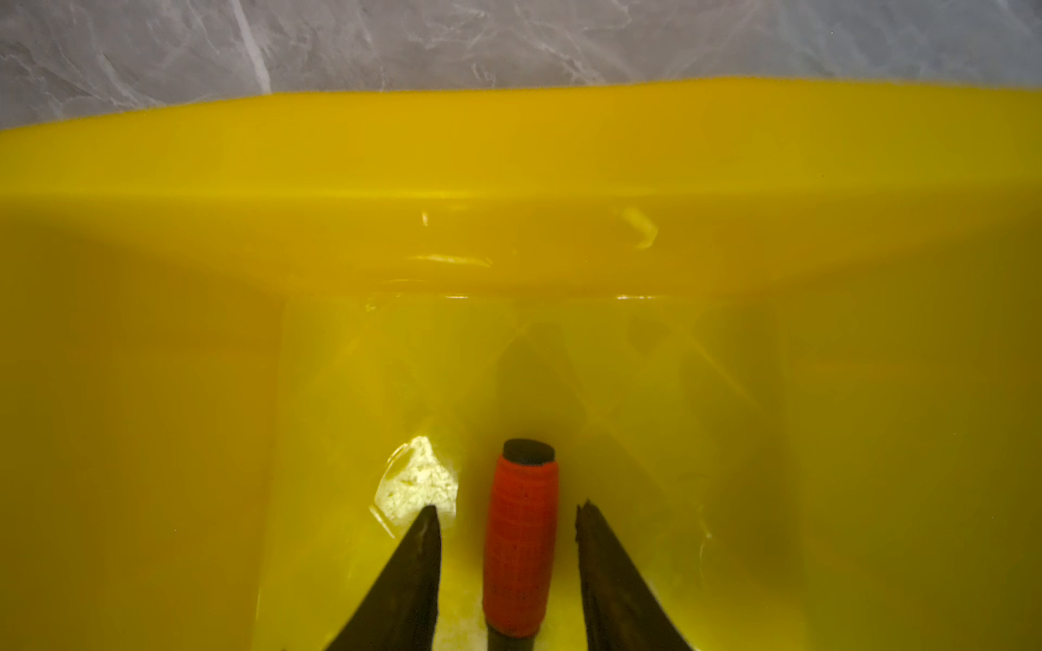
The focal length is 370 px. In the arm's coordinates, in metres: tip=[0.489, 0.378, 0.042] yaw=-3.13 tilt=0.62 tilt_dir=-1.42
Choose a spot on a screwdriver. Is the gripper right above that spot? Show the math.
Screwdriver: pixel (520, 541)
Spot straight below the gripper: (508, 525)
Offset right in the picture ~ 0.003 m
Offset up in the picture ~ -0.004 m
Picture right, in the arm's axes = (cos(yaw), sin(yaw)) = (cos(-3.13), sin(-3.13)) = (-1.000, -0.012)
Picture up, in the arm's axes = (-sin(yaw), cos(yaw)) = (0.012, -1.000)
Move = offset right * picture right + offset up * picture up = 0.003 * (-1.000, -0.012) + (-0.004) * (0.012, -1.000) = (-0.003, 0.004) m
Target = tip + move = (0.489, 0.378) + (-0.003, 0.004) = (0.486, 0.382) m
Distance to move = sqrt((-0.003)**2 + 0.004**2) = 0.005 m
Lined up (within 0.02 m)? 0.005 < 0.02, so yes
